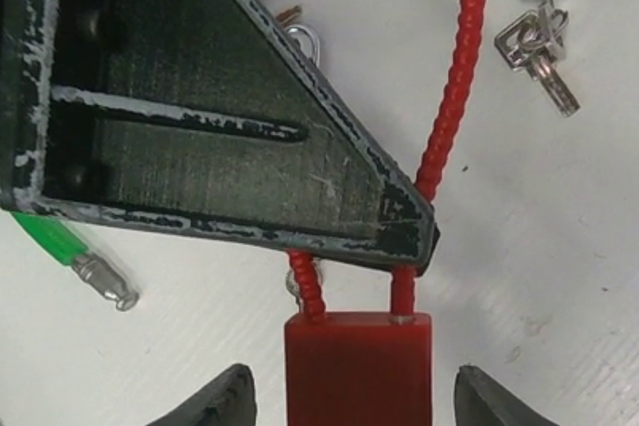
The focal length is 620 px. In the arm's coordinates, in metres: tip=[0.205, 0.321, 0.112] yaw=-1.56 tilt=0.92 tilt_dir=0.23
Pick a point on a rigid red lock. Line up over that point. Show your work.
Rigid red lock: pixel (356, 366)
Going straight down, the gripper lands at: (355, 379)
Gap right in the picture: about 0.005 m
Gap up in the picture: about 0.004 m
Picture right, in the arm's axes = (cos(yaw), sin(yaw)) = (cos(-1.56), sin(-1.56)) = (0.011, -1.000)
Picture up, in the arm's axes = (-sin(yaw), cos(yaw)) = (1.000, 0.011)
Move = gap right * picture right + gap up * picture up = 0.005 * (0.011, -1.000) + 0.004 * (1.000, 0.011) = (0.004, -0.005) m
Target = tip + move = (0.205, 0.321) + (0.004, -0.005) = (0.209, 0.316) m
Distance to move = sqrt(0.004^2 + (-0.005)^2) = 0.006 m
Lined up before moving (within 0.02 m)? 0.006 < 0.02, so yes
